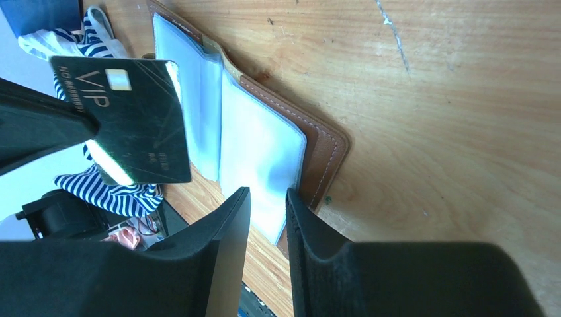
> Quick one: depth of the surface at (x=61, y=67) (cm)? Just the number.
12.4
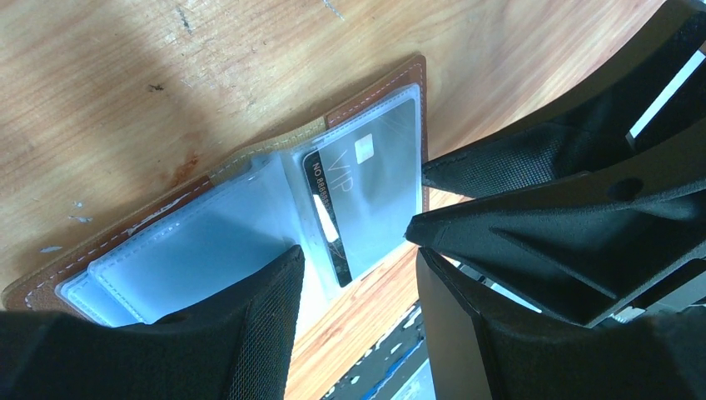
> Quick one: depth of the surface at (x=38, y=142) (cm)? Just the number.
8.3
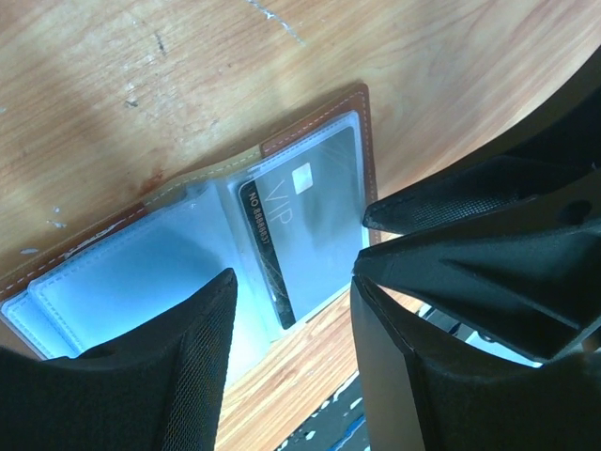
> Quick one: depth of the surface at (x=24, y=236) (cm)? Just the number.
11.3
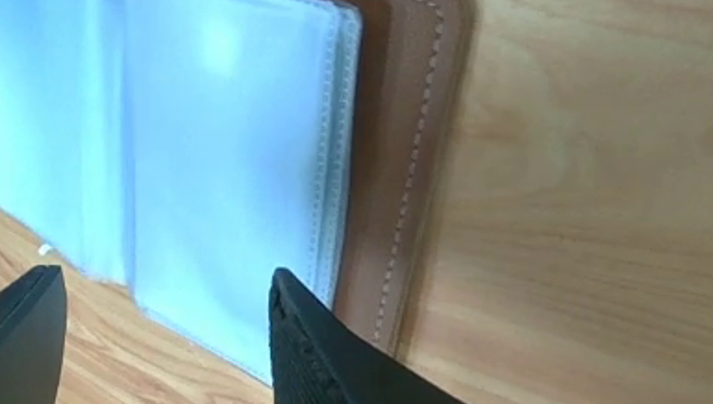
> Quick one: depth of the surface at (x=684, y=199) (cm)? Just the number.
13.0
